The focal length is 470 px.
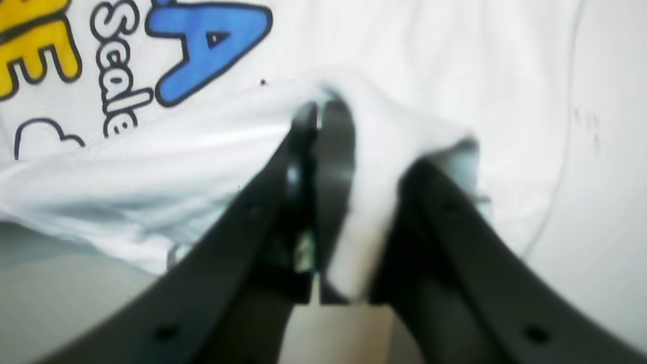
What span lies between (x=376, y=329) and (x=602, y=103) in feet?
0.48

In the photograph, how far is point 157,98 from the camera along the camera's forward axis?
0.868 feet

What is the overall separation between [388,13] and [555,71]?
0.265ft

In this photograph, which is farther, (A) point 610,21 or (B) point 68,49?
(B) point 68,49

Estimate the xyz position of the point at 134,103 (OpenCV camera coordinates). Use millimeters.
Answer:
(-106, -45, 270)

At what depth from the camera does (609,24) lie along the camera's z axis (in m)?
0.19

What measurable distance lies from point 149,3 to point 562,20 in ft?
0.71

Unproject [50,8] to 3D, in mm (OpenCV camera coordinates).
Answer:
(-166, -106, 292)

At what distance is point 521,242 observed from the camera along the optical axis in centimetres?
20.1

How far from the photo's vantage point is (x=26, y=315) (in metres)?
0.31

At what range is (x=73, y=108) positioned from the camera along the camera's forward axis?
0.29 metres

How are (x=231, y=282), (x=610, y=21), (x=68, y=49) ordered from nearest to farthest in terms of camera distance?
(x=231, y=282)
(x=610, y=21)
(x=68, y=49)

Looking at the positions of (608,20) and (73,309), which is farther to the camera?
(73,309)

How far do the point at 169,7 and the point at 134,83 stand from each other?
47 mm

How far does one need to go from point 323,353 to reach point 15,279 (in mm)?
212

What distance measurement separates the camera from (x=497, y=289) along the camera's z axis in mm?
65

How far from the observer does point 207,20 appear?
0.25 meters

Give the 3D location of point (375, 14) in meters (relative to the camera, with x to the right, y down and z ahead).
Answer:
(0.026, -0.081, 0.223)

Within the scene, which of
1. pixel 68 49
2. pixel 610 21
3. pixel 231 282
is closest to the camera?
pixel 231 282

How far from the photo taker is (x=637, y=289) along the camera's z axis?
193 millimetres

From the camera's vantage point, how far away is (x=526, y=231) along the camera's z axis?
0.20m

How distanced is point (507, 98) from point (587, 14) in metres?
0.05

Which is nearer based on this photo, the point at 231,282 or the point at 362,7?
the point at 231,282
